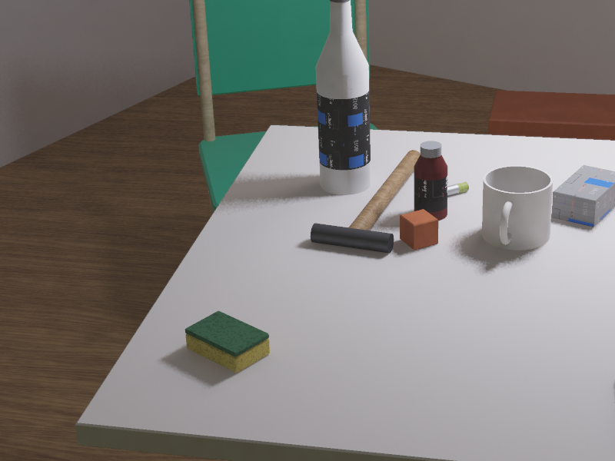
(1) Depth-wise, the box at (585,196) or the spot at pixel (204,387): which comes first?
Solution: Comparing the box at (585,196) with the spot at pixel (204,387), the nearer to the camera is the spot at pixel (204,387).
(2) what is distance of the sponge at (227,341) to the camera
Solution: Along the camera's viewing axis, the sponge at (227,341) is 1.45m out.
(3) Tell me the distance between the camera and the cube at (419,229).
Solution: From where the picture was taken, the cube at (419,229) is about 1.68m away.
